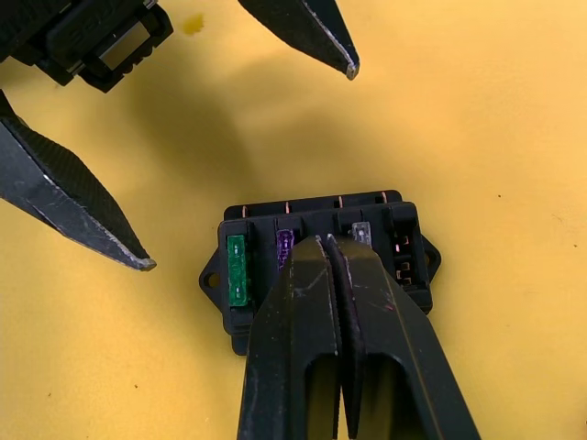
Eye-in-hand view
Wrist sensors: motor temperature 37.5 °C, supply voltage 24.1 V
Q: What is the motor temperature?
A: 37.5 °C
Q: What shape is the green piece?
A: A narrow rectangle
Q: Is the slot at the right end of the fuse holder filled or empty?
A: The slot at the right end is empty.
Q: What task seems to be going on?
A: Handling fuses in a fuse box
Q: I want to know how far the spot at (460, 336) is from the camera.
A: 0.111 metres
